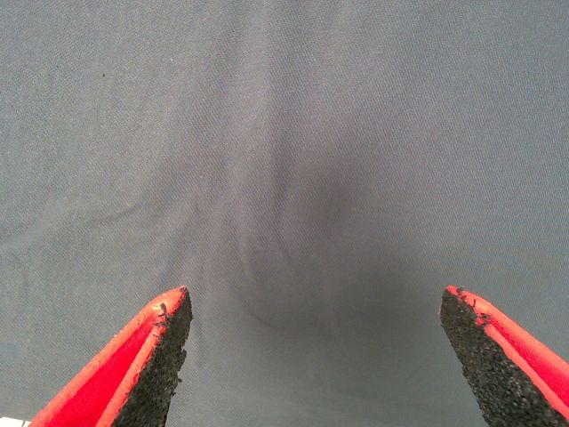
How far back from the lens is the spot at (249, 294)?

18.5 centimeters

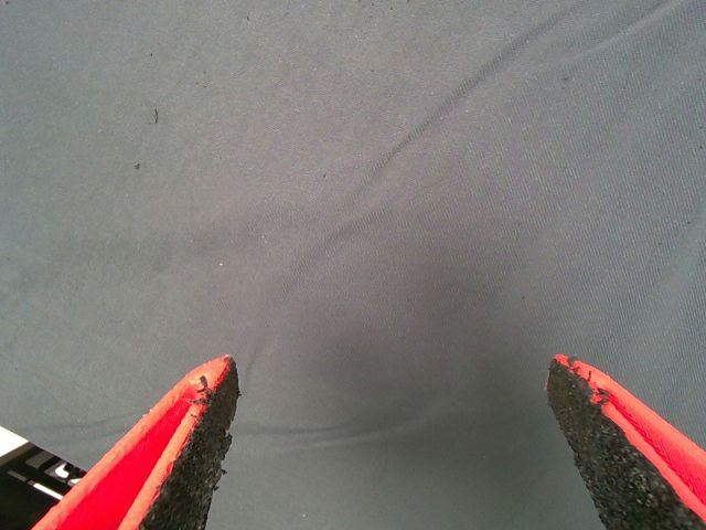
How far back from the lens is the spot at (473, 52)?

17.0 centimeters

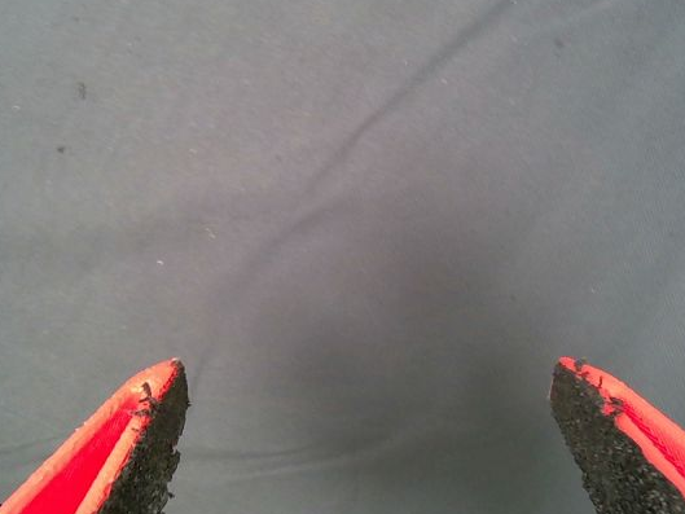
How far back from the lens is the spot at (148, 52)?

17.5 centimeters

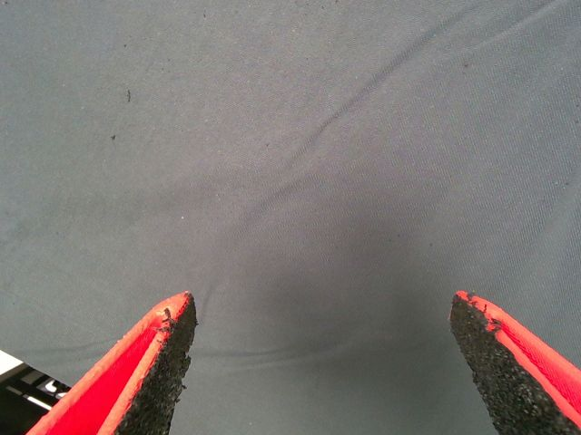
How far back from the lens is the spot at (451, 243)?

18.8 centimeters

